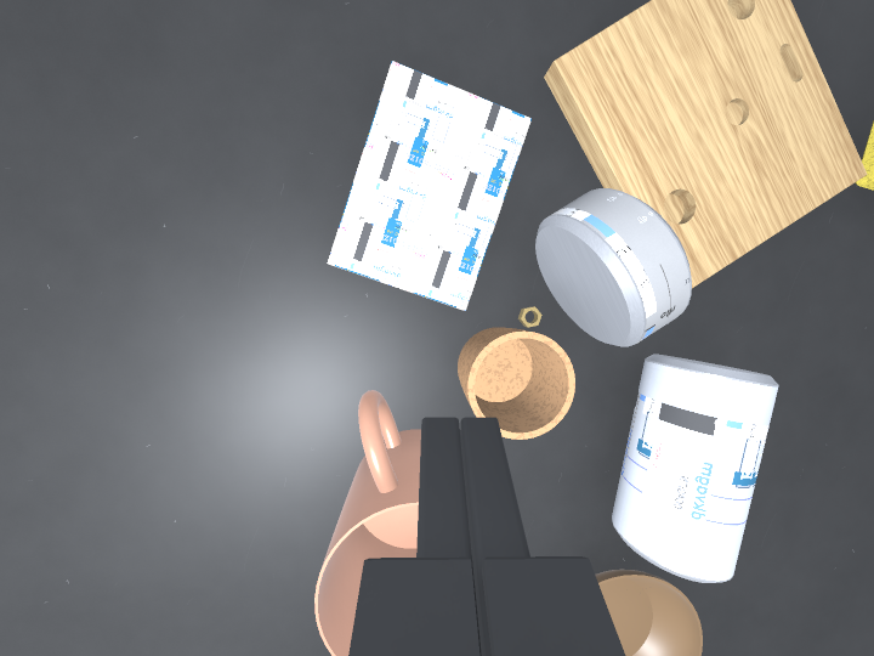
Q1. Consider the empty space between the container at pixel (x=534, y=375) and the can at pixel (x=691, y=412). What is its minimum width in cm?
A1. 6cm

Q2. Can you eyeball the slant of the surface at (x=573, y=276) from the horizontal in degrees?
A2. 90 deg

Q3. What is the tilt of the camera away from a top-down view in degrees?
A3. 7 deg

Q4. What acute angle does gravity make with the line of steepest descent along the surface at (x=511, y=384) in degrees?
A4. 90 deg

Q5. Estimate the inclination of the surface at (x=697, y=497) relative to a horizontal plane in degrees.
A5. 29 deg

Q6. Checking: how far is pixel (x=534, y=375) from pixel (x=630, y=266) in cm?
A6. 10cm

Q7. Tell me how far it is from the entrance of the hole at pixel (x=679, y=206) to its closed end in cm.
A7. 1cm

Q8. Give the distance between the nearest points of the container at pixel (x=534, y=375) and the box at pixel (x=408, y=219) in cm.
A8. 2cm

